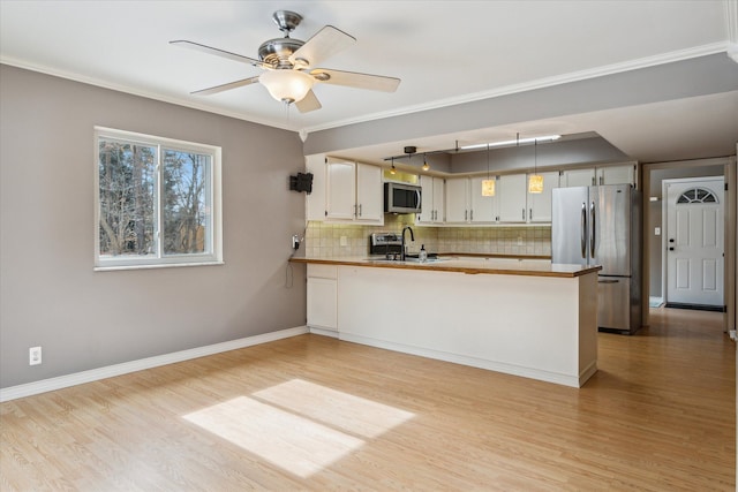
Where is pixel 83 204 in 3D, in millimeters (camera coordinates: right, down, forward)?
(-2212, -322, 3572)

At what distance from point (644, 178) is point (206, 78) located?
5.21m

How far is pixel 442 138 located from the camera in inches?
174

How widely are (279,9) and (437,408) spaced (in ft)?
8.53

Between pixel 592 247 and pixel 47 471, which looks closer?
pixel 47 471

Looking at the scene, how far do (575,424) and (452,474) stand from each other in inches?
40.0

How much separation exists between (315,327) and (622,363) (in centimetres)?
316

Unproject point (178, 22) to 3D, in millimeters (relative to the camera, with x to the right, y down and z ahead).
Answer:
(-1101, -1290, 2658)

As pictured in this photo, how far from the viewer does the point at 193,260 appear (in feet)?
14.4

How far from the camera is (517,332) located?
12.4 feet

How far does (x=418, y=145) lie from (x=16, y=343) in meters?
3.76

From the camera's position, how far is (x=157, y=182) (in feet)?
13.5

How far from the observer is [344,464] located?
7.57ft

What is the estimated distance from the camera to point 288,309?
525 centimetres

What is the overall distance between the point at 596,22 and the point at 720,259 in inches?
250

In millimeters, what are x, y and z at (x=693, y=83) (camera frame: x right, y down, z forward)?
(2132, -1068, 3027)

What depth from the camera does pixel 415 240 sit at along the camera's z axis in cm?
713

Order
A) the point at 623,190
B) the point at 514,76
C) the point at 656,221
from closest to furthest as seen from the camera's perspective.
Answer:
1. the point at 514,76
2. the point at 623,190
3. the point at 656,221

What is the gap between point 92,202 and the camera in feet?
11.9

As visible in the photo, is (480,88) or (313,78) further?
(480,88)

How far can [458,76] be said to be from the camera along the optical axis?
3.53 metres

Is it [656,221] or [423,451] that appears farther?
[656,221]

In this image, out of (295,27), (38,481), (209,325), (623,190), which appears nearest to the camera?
(38,481)
